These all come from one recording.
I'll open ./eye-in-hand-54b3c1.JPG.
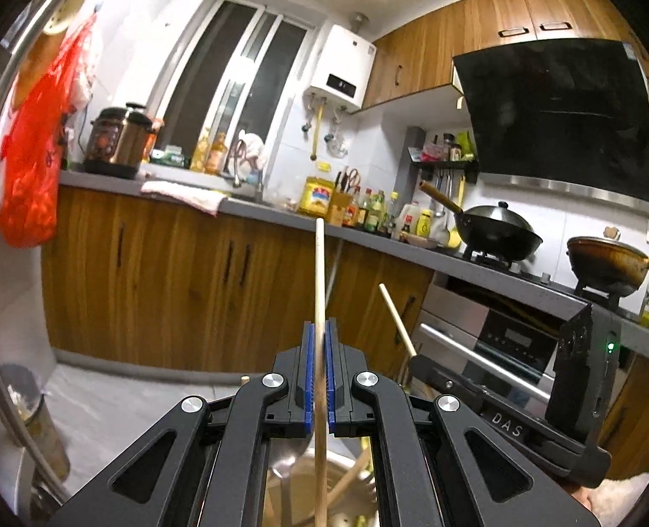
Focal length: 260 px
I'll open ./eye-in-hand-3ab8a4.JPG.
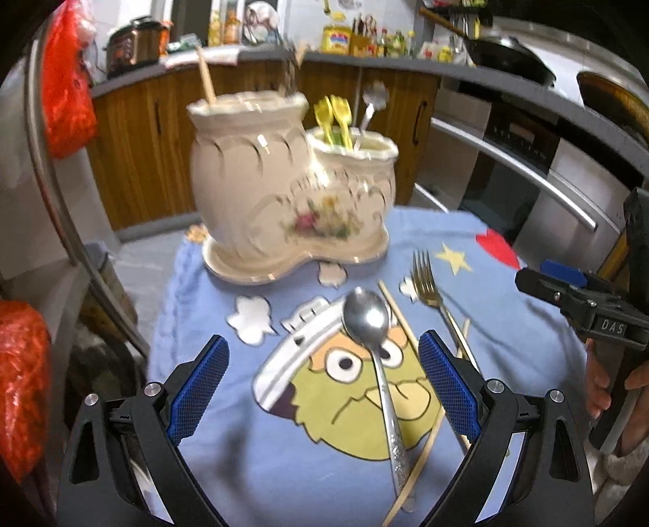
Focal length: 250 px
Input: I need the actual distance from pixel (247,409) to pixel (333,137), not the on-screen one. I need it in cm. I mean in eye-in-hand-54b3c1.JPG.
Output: About 167.0 cm apart.
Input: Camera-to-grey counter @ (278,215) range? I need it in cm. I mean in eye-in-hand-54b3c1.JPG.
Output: 91.4 cm.
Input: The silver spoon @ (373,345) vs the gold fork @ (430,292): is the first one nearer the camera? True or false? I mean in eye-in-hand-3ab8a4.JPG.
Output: True
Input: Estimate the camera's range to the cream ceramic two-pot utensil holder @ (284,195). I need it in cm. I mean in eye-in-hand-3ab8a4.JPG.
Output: Its depth is about 16.1 cm.
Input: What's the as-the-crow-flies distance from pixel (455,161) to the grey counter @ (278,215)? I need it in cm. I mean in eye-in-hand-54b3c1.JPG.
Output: Around 89.1 cm.
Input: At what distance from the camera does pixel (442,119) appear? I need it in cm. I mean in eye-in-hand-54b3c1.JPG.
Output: Close to 115.9 cm.
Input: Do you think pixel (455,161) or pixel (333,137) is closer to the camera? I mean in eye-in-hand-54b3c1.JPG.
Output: Pixel (455,161), it seems.
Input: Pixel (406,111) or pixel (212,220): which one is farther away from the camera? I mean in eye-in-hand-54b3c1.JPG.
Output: Pixel (406,111), I'd say.
